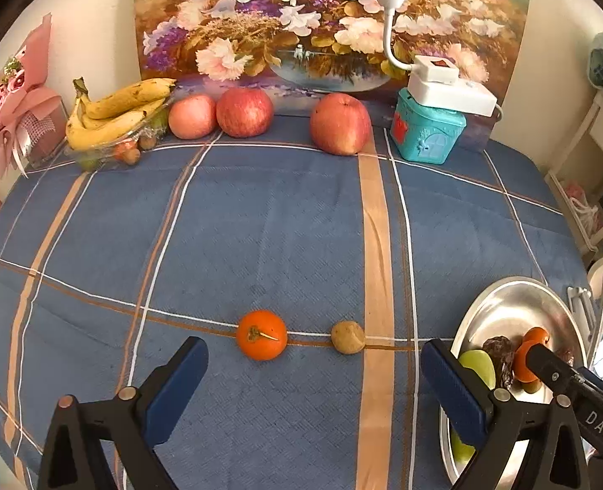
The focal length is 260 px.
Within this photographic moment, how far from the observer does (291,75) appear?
0.300 metres

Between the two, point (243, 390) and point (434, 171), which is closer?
point (243, 390)

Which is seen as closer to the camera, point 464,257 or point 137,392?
point 137,392

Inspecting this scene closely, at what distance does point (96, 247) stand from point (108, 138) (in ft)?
0.492

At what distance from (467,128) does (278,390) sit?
1.403 ft

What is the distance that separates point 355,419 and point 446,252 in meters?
0.174

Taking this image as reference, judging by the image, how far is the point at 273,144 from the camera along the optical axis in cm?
30.2

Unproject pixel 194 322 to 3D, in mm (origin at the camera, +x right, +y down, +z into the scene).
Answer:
(-87, 61, 187)

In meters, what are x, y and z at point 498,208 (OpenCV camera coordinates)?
(0.262, -0.054, 0.267)

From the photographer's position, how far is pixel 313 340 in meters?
0.183

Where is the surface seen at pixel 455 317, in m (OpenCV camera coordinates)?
(0.136, 0.062, 0.191)

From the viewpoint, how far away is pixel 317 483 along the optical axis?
122mm

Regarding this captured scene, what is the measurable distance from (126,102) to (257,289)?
315 millimetres

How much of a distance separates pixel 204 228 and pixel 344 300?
0.471ft

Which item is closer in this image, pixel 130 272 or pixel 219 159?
pixel 130 272

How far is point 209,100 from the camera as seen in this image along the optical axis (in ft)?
0.957

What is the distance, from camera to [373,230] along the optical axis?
0.231 meters

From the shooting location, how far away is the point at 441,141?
269 mm

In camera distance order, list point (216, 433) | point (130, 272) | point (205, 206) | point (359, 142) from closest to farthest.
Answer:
point (216, 433), point (130, 272), point (205, 206), point (359, 142)

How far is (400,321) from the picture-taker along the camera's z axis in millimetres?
190

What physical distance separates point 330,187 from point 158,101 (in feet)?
0.913

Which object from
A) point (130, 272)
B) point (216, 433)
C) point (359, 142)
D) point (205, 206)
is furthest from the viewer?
point (359, 142)

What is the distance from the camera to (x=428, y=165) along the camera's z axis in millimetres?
299
